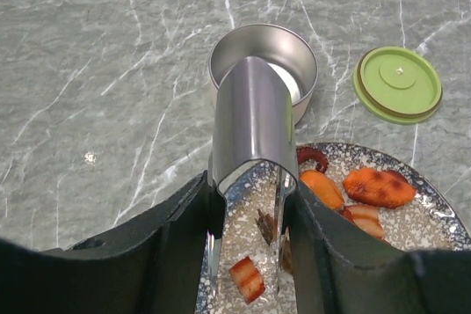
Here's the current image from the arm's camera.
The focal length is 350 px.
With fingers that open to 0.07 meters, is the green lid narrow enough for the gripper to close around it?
Nope
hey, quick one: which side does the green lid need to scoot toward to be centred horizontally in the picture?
Left
